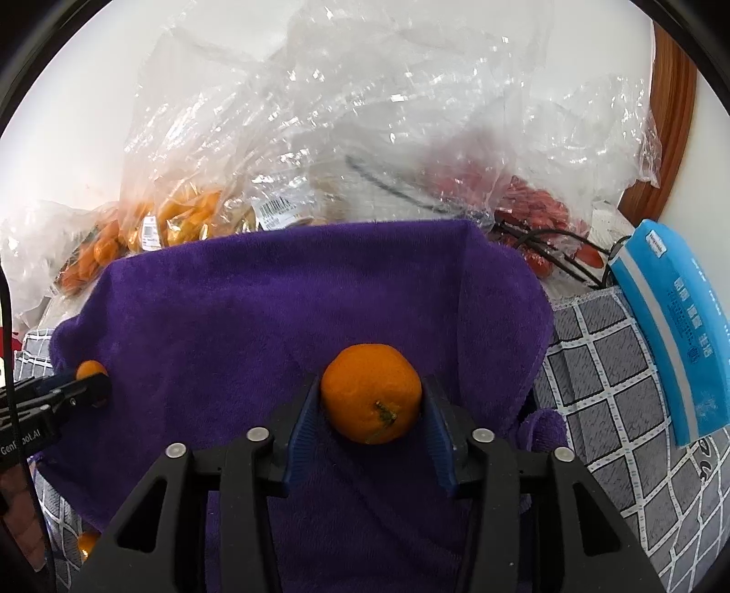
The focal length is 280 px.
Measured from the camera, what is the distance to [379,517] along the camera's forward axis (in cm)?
9.9

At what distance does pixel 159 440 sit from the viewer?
121 mm

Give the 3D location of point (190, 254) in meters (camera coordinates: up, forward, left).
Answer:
(0.042, 0.178, 0.135)

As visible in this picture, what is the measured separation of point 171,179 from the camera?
8.05 inches

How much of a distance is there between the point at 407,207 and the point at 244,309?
0.13m

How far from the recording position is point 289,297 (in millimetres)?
177

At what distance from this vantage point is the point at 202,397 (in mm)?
140

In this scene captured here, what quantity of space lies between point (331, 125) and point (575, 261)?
201 millimetres

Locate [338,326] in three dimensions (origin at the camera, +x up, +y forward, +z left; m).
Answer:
(-0.009, 0.163, 0.018)

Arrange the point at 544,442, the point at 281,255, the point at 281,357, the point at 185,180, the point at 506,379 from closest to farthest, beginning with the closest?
the point at 544,442
the point at 506,379
the point at 281,357
the point at 281,255
the point at 185,180

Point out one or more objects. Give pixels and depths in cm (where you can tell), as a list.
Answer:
- rounder mandarin (371,399): 9.1 cm
- blue packet (675,329)

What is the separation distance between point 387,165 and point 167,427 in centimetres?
21.6

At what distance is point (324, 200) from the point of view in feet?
0.62

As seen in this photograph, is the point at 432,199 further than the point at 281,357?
Yes

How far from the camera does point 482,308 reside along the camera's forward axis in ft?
0.46

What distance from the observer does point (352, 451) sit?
0.12m

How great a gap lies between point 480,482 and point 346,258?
148 mm

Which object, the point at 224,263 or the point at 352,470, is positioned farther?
the point at 224,263
